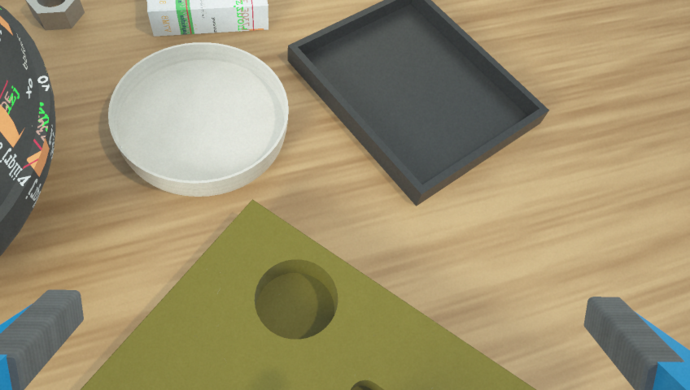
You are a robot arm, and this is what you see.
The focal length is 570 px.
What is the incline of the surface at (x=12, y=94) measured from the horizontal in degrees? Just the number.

48

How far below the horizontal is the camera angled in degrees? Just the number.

60

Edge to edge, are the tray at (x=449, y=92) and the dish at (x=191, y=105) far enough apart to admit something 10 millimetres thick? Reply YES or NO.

YES

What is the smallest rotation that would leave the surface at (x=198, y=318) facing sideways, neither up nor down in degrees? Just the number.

90

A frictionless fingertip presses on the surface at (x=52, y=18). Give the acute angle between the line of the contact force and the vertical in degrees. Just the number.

90

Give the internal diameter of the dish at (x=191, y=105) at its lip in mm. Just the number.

91

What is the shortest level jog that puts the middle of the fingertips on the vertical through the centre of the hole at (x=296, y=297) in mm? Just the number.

47

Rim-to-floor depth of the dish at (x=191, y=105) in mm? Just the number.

12

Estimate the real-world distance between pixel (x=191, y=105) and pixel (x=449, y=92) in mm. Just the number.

153

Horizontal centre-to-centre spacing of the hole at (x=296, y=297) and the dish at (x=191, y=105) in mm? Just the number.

120

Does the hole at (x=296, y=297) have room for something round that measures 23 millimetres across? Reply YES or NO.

YES

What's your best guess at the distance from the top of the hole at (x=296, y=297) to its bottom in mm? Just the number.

17

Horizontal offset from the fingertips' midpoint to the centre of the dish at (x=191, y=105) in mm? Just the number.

165

